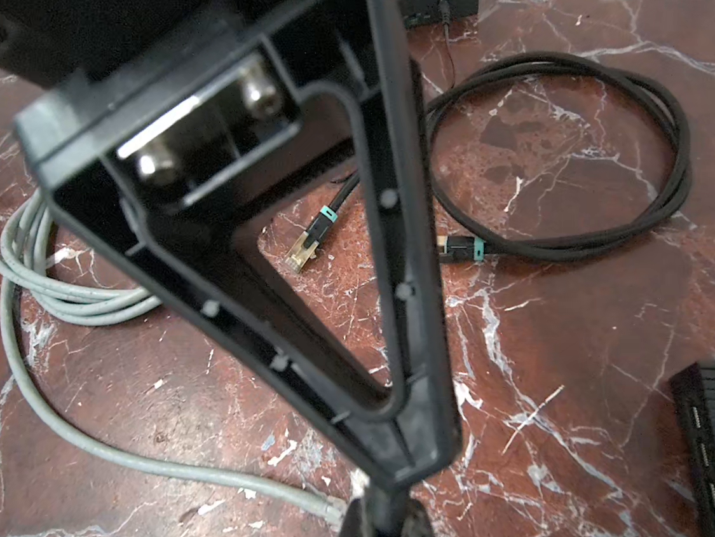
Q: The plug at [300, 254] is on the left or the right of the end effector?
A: The plug at [300, 254]? left.
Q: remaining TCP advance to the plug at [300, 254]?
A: 7.1 inches forward.
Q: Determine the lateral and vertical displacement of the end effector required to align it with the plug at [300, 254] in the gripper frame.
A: Move 1.8 inches left and 0.9 inches down.
